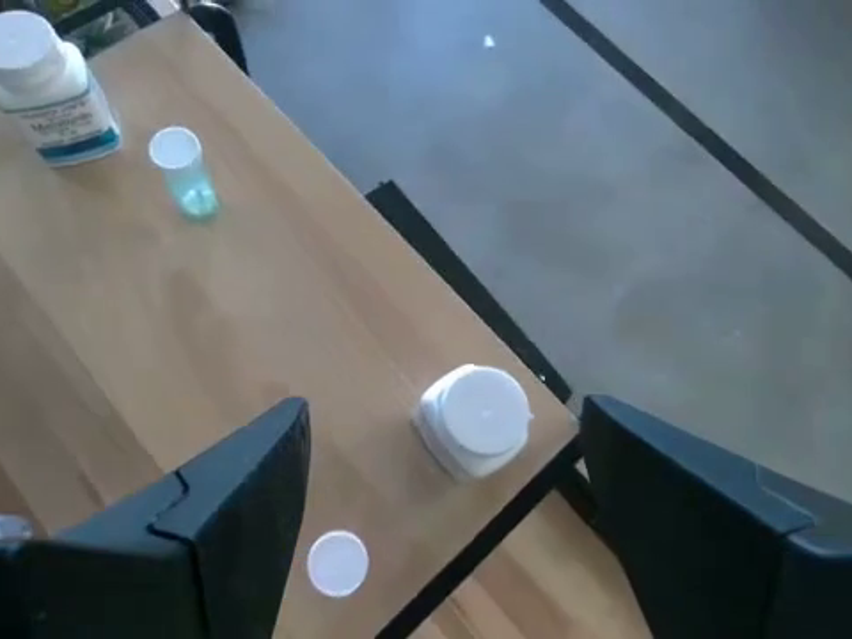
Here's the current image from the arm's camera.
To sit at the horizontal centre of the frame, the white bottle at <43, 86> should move right.
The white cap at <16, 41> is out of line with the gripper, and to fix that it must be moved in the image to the right.
